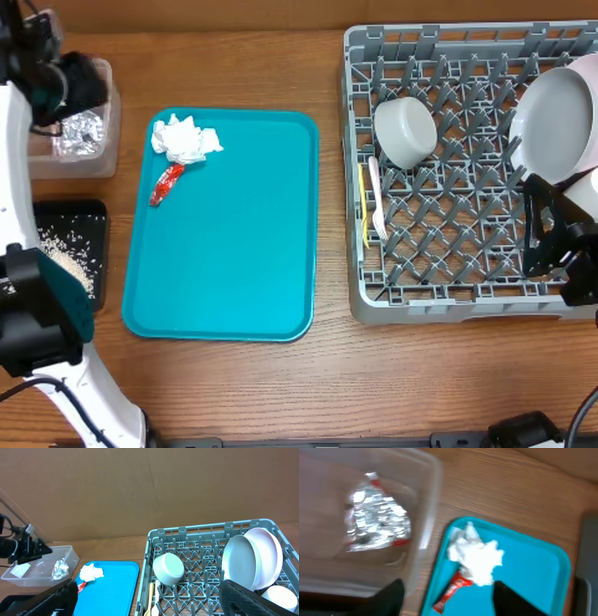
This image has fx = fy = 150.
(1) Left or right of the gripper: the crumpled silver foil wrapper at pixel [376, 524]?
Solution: left
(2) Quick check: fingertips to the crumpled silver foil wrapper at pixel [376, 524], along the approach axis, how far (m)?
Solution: ~0.154 meters
